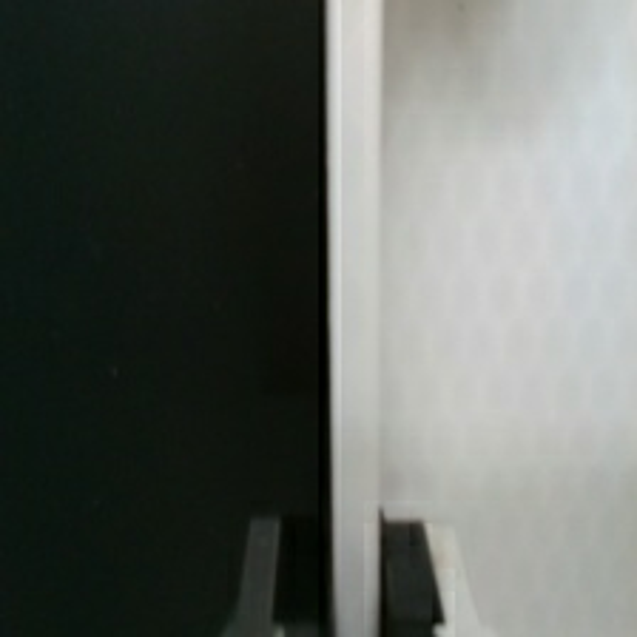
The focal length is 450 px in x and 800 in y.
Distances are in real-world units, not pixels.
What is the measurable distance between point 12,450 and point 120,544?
0.085ft

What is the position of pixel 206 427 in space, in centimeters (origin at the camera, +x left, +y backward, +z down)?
(2.5, -9.6, 1.4)

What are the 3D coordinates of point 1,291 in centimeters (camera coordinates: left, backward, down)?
(6.7, -9.3, -0.3)

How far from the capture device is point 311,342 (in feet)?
0.303

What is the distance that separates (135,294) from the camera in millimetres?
92

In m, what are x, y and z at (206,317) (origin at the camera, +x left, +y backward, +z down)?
(0.024, -0.092, 0.000)

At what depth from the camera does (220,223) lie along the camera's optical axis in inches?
3.52

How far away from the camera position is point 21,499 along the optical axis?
10.0 cm

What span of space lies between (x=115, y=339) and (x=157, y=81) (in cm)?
3.1

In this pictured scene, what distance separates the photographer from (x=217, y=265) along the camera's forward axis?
0.297 feet

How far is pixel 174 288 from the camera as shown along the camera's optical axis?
0.092 meters

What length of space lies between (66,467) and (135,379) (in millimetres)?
20

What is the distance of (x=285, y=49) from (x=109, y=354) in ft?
0.166

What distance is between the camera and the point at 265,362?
9.3 cm

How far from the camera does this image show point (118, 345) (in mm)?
94

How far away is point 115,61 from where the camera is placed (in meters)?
0.085

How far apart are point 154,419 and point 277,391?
2.6cm
